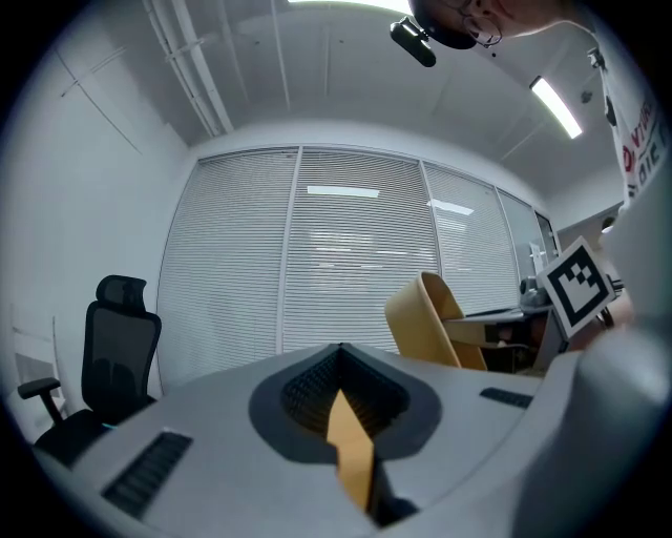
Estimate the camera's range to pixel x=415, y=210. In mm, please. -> 961 millimeters
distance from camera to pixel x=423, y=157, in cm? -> 106.0 centimeters
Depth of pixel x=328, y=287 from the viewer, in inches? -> 33.0 inches
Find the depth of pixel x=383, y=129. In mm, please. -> 1088 millimeters
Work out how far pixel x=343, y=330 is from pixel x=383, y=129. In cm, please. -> 162.5 centimeters
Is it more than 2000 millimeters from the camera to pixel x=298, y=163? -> No
